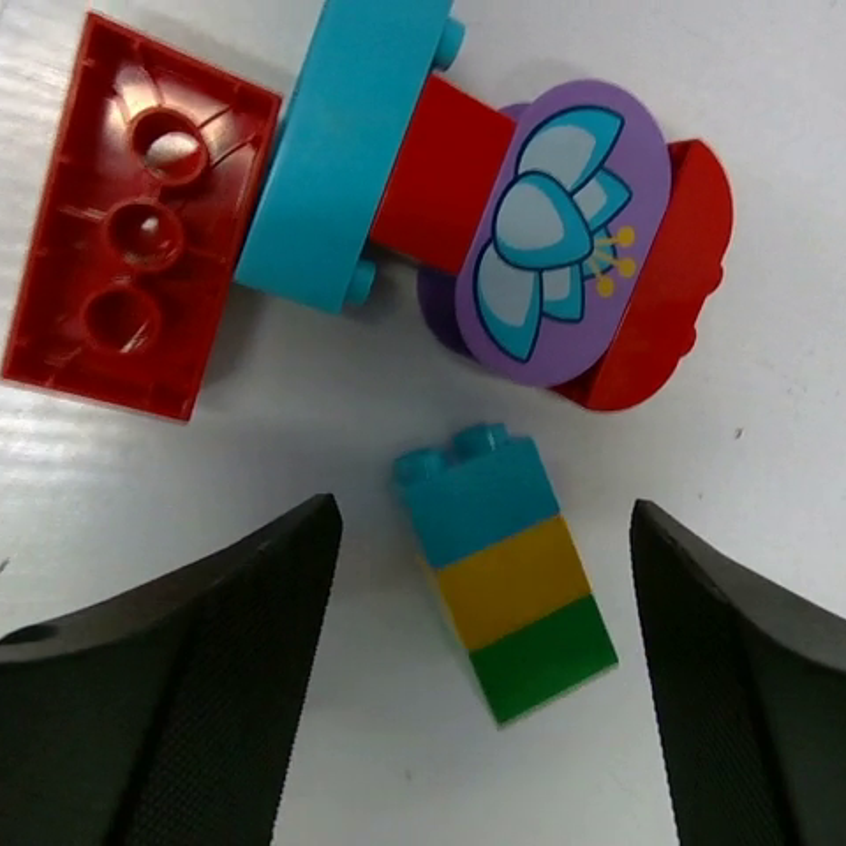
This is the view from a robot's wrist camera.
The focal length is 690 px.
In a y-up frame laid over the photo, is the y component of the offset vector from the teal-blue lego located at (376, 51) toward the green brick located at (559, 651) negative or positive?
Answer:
Negative.
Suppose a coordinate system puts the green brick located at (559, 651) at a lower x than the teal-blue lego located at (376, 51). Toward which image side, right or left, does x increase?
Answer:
Left.
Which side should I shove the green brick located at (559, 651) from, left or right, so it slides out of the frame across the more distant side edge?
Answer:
Right.
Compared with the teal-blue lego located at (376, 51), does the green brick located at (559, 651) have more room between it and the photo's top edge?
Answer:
Yes.
